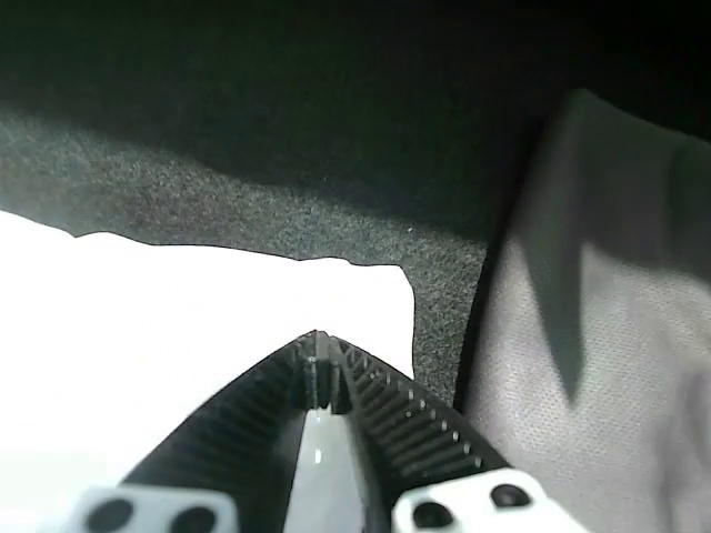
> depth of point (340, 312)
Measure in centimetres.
15.6 centimetres
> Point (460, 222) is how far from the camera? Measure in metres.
0.169 metres
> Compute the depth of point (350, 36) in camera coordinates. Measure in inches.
6.3 inches
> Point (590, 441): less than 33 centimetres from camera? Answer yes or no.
yes
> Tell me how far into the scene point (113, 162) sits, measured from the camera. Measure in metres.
0.153 metres
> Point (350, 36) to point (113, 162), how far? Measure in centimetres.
8.3 centimetres
